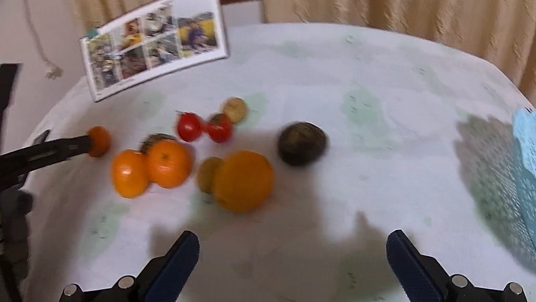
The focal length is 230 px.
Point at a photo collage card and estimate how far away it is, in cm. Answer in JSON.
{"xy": [175, 32], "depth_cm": 31.0}
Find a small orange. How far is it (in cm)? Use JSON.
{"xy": [129, 173], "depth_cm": 15.2}
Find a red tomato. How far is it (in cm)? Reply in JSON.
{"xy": [218, 127], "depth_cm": 19.4}
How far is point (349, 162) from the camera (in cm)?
18.3
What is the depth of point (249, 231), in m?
0.150
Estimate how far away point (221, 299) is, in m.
0.119
